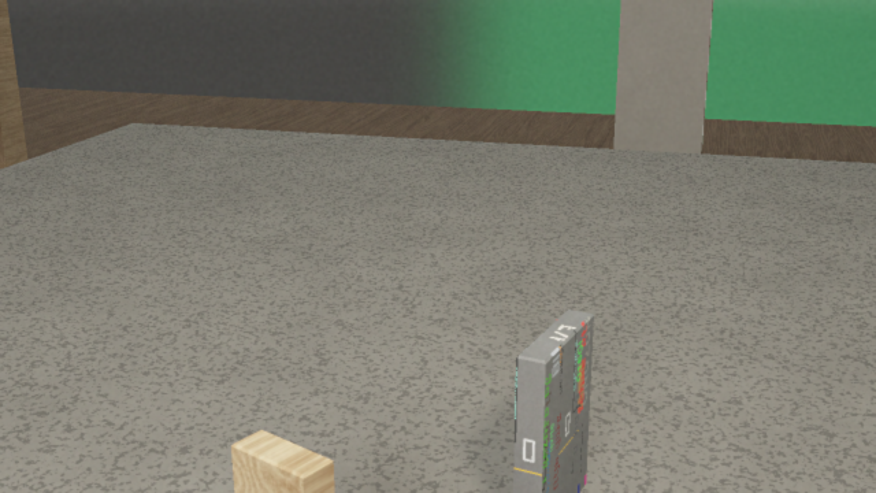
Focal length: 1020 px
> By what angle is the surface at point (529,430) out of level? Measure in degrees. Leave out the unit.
90
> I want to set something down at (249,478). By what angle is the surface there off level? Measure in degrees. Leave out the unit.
90
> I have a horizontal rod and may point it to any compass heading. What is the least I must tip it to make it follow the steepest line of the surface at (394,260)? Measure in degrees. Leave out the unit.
0
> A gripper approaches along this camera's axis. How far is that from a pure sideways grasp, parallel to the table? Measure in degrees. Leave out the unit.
18
